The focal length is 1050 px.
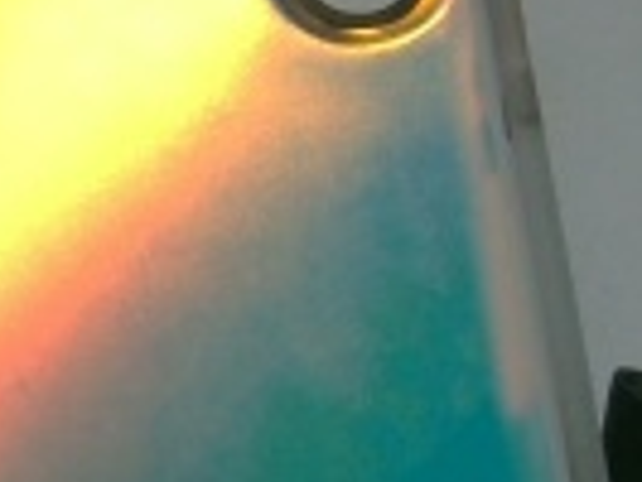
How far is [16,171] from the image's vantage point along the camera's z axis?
8.7cm

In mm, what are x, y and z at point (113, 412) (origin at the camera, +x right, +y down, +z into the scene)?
(-17, 14, 83)

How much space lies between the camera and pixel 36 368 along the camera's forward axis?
83mm

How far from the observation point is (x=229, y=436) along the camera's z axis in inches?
3.34

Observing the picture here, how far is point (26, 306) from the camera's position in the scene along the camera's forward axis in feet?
0.276

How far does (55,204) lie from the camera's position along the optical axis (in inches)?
3.43

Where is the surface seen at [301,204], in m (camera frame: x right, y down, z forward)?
(-0.002, -0.003, 0.092)

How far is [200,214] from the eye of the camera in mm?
90

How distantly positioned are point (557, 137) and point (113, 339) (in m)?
0.127

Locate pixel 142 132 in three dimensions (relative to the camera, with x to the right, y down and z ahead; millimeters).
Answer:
(-16, -9, 91)

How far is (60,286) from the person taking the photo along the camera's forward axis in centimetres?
8.5

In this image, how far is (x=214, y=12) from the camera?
9.6 cm

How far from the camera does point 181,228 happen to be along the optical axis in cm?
8.9
